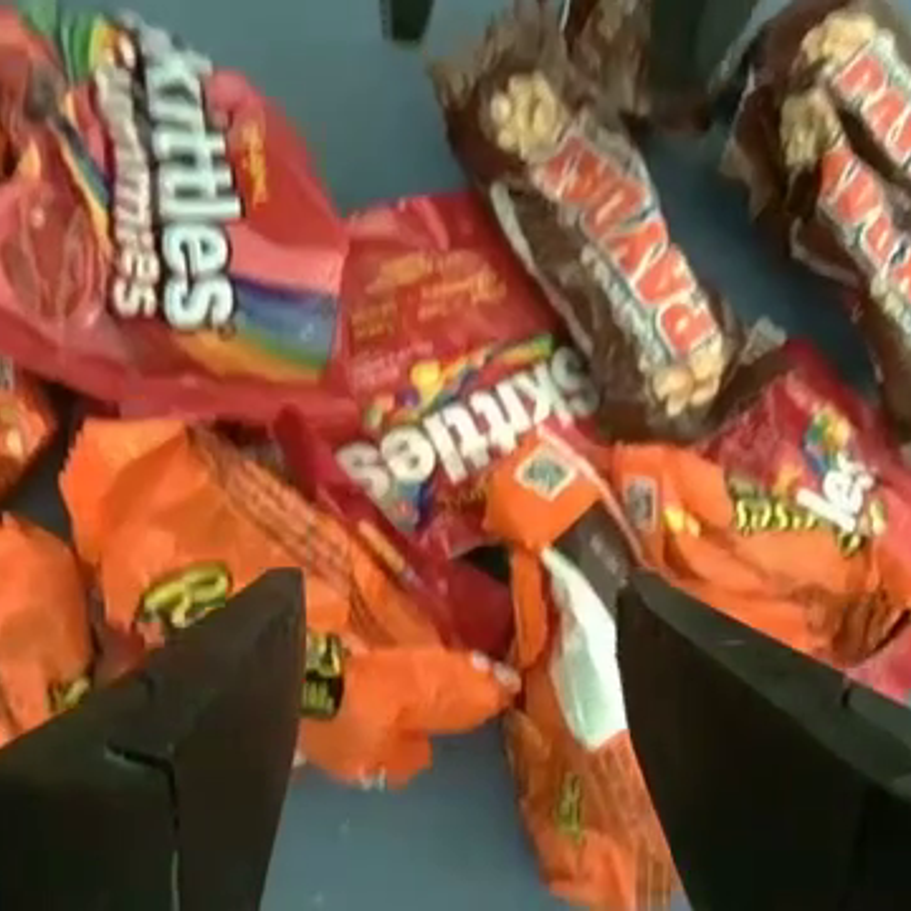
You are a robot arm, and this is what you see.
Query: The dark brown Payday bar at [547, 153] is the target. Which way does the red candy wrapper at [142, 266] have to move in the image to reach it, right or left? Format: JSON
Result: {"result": "right"}
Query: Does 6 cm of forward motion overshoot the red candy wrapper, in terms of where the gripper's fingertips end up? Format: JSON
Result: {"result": true}
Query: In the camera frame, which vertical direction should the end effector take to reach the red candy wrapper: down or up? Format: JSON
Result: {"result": "up"}
